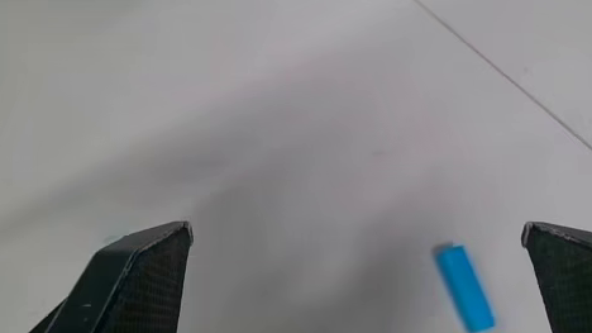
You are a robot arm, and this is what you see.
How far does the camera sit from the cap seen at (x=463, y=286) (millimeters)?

183

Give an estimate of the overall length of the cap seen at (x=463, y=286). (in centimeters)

3.7

